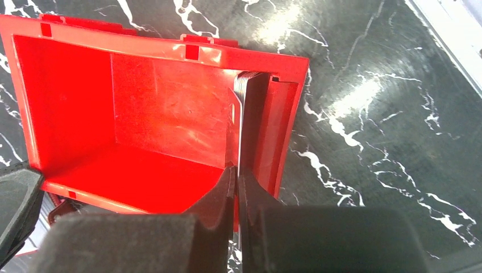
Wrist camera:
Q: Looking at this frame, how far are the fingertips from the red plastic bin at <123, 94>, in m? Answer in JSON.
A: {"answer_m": 0.133}
